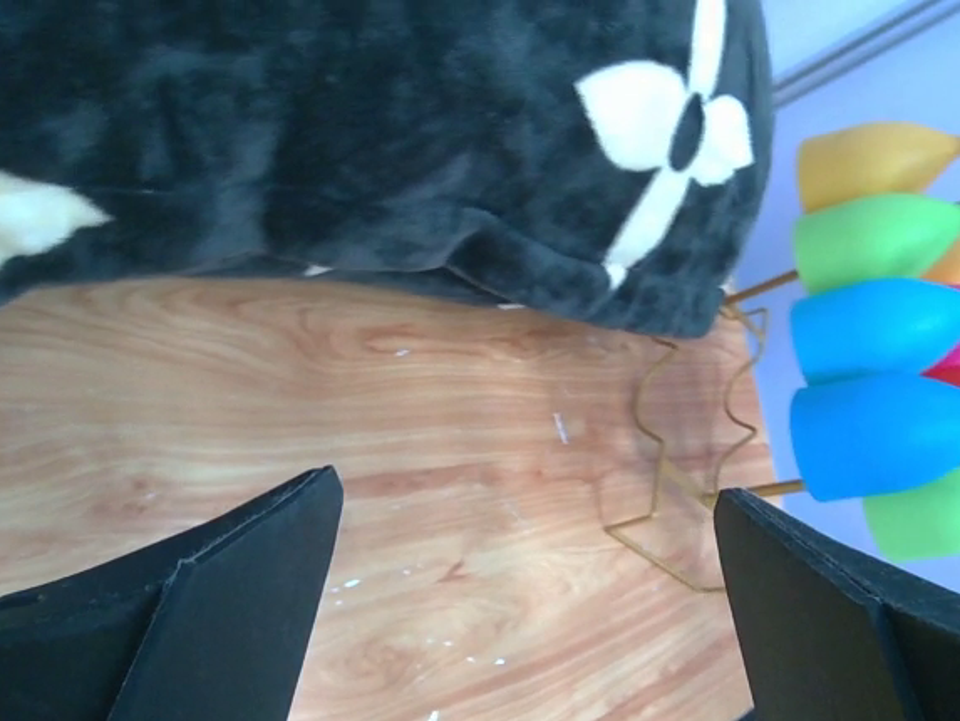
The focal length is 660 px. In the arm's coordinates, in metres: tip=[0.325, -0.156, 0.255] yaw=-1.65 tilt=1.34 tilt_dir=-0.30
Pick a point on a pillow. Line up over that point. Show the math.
Pillow: at (553, 158)
Spot straight below the gripper: (181, 574)
Gap right in the picture ≈ 0.065 m
Gap up in the picture ≈ 0.176 m
Picture right, in the arm's axes = (cos(yaw), sin(yaw)) = (cos(-1.65), sin(-1.65)) = (-0.079, -0.997)
Picture up, in the arm's axes = (-sin(yaw), cos(yaw)) = (0.997, -0.079)
Move = gap right × picture right + gap up × picture up = 0.065 × (-0.079, -0.997) + 0.176 × (0.997, -0.079) = (0.170, -0.079) m
Target = tip + move = (0.325, -0.156) + (0.170, -0.079) = (0.495, -0.235) m
Length of the move = √(0.170² + (-0.079)²) = 0.187 m
Lined up before the move (within 0.02 m)? 0.187 ≥ 0.02, so no
